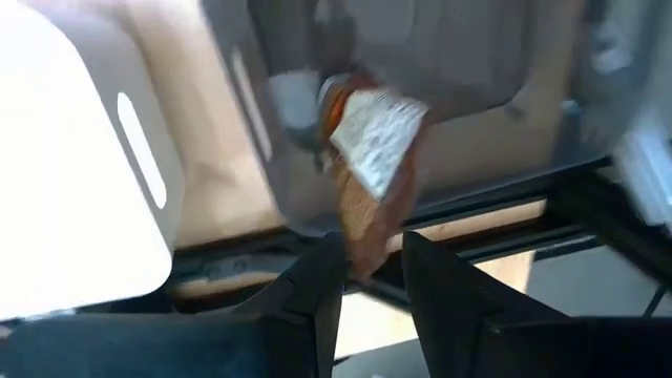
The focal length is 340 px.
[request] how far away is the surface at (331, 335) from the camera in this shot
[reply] That's 8.3 cm.
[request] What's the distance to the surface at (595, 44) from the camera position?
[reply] Roughly 23.4 cm.
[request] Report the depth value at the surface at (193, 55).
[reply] I'd estimate 19.8 cm.
